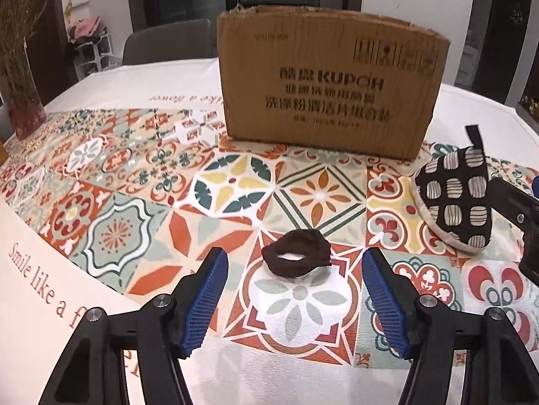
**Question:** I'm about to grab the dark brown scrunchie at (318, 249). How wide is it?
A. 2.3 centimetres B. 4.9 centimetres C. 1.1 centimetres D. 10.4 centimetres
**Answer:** B

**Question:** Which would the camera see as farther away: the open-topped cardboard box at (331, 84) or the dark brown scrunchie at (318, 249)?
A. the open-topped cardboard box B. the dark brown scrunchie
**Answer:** A

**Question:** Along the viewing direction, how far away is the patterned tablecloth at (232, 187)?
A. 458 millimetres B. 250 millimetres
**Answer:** B

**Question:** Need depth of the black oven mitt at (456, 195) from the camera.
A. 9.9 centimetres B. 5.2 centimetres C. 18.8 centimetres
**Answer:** C

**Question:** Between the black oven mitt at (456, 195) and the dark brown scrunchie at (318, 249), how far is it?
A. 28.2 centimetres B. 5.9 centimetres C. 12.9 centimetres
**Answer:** C

